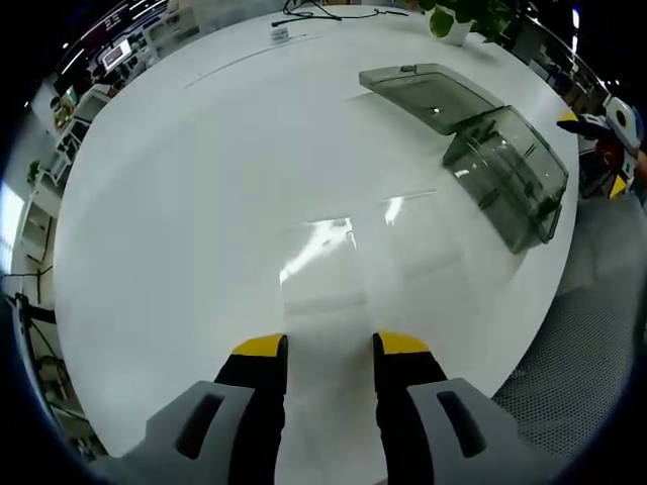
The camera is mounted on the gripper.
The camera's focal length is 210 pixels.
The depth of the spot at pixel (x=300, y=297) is 13.3 centimeters.
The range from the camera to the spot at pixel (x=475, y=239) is 14.4 centimeters.
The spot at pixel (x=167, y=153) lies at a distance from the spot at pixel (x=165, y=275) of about 15.1 centimeters.
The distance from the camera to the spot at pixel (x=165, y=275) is 13.6 centimeters.
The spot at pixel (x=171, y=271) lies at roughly 13.7 centimeters from the camera.
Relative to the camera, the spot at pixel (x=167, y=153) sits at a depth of 18.2 centimeters.
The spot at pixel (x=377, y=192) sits 15.7 centimeters from the camera.
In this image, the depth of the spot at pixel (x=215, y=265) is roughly 14.0 centimeters.
